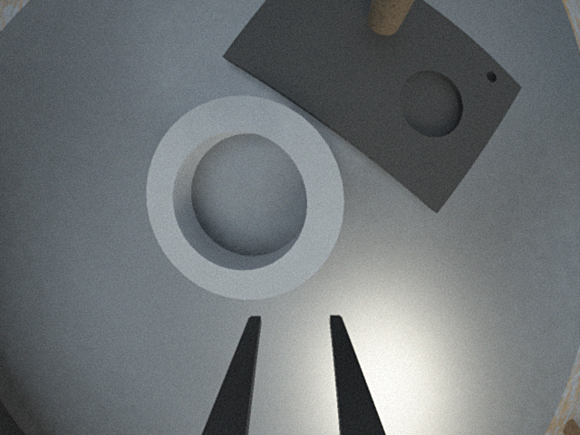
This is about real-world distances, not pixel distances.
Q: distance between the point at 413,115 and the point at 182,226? 5.8 inches
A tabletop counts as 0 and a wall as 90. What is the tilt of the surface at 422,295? 0°
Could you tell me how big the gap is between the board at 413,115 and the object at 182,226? 0.2 inches
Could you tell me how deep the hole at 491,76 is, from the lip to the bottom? 0.2 inches
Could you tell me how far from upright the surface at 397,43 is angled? 90°
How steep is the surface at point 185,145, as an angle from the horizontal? 0°
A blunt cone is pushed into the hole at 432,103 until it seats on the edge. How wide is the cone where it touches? 1.5 inches
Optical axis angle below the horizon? 75°
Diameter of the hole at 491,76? 0.3 inches
